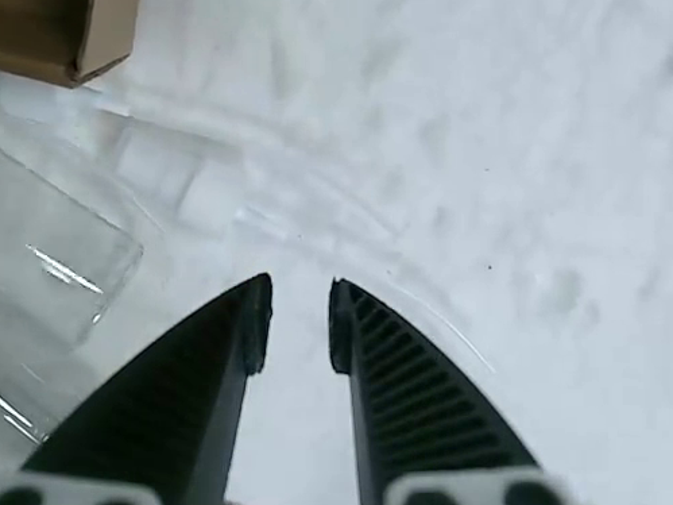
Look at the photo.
Question: Depth reading at the surface at x=568, y=60 in cm? Digits only.
Answer: 18.4

Question: What's the range from the camera to the surface at x=196, y=46 in cm? Digits only.
Answer: 17.9

Question: distance from the surface at x=196, y=46 to the surface at x=300, y=146 in cm? Digits only.
Answer: 4.3

Question: What distance is the surface at x=92, y=435 from the camera at in cm? Digits only.
Answer: 8.9

